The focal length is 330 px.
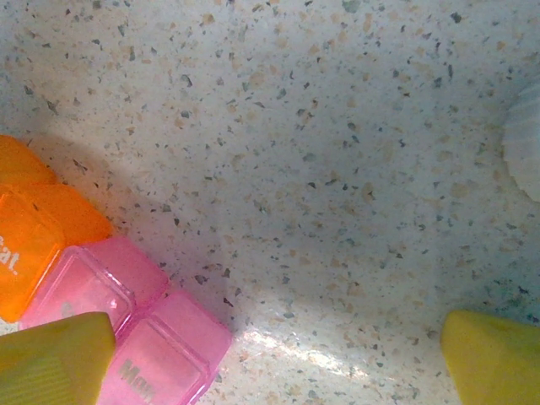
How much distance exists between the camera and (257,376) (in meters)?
0.11

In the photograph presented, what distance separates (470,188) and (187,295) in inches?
3.67

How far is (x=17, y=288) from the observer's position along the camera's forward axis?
0.10 metres

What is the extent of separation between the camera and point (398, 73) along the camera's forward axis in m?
0.09

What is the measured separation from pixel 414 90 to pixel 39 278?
123mm

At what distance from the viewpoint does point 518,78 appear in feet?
0.28

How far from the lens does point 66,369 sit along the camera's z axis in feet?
0.24

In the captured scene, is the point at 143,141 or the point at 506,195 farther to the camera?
the point at 143,141

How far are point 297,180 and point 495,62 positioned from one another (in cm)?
6.0

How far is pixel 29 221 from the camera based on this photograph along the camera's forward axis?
9.9 cm

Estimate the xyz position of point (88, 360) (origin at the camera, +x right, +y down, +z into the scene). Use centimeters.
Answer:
(-4.6, 3.9, 8.2)

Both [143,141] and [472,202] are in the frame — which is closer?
[472,202]

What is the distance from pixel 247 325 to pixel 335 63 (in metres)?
0.09

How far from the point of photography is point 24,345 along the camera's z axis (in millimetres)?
71

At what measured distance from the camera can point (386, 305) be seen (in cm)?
9.8

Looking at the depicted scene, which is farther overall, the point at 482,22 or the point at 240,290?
the point at 240,290

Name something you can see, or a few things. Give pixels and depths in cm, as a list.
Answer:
- containers (93, 283): 9.7 cm

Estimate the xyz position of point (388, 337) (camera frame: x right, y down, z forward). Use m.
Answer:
(0.035, 0.040, 0.099)
